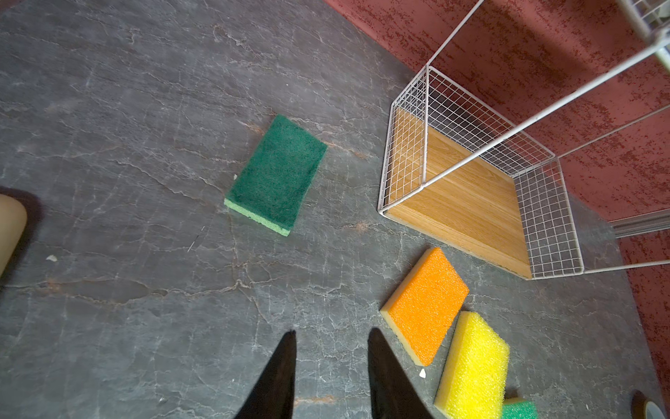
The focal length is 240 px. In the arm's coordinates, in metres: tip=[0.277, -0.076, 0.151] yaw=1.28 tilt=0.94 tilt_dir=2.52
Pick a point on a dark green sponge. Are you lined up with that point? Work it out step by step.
Dark green sponge: at (278, 173)
Spot straight below the gripper: (263, 328)
Error right in the picture ≈ -0.004 m
Error up in the picture ≈ 0.139 m
Picture right, in the arm's axes = (cos(yaw), sin(yaw)) = (cos(1.28), sin(1.28)) = (0.287, 0.958)
Picture up, in the arm's axes = (-sin(yaw), cos(yaw)) = (-0.958, 0.287)
Move = error right × picture right + error up × picture up = -0.004 × (0.287, 0.958) + 0.139 × (-0.958, 0.287) = (-0.134, 0.036) m
Target = tip + move = (0.277, -0.076) + (-0.134, 0.036) = (0.143, -0.040) m
Length of the move = √((-0.134)² + 0.036²) = 0.139 m
Lined up (within 0.02 m)? 0.139 ≥ 0.02, so no
